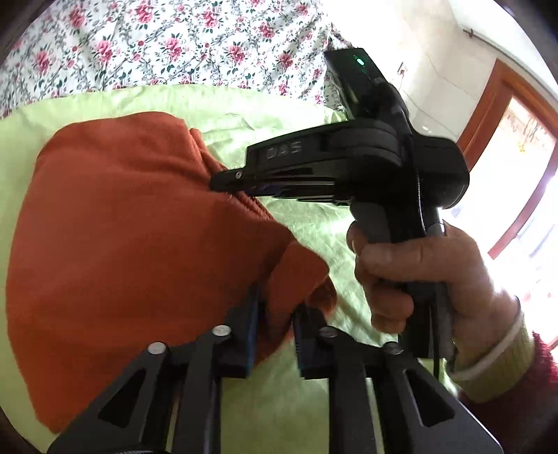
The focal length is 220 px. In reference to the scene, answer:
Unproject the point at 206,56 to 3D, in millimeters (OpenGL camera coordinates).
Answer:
(-161, 415, -356)

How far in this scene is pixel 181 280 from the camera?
4.77 inches

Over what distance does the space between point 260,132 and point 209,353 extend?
394 millimetres

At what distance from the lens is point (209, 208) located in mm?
148

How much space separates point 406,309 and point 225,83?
0.565m

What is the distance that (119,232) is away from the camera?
12.3 centimetres

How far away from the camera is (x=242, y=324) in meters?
0.085

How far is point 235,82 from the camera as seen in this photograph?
0.444 meters

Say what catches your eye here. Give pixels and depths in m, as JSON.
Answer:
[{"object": "light green sheet", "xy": [307, 223], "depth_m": 0.257}, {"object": "rust-orange knit garment", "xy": [132, 237], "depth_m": 0.124}]

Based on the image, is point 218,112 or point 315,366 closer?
point 315,366

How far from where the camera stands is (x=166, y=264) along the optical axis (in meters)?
0.124

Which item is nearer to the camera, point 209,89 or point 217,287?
point 217,287

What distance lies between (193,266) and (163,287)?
0.94 inches

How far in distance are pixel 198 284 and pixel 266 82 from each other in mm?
579

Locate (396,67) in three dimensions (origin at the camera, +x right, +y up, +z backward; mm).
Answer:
(757, 1054, -887)

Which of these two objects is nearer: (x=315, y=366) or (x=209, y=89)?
(x=315, y=366)

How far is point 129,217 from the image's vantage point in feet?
0.425

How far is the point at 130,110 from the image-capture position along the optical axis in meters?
0.272
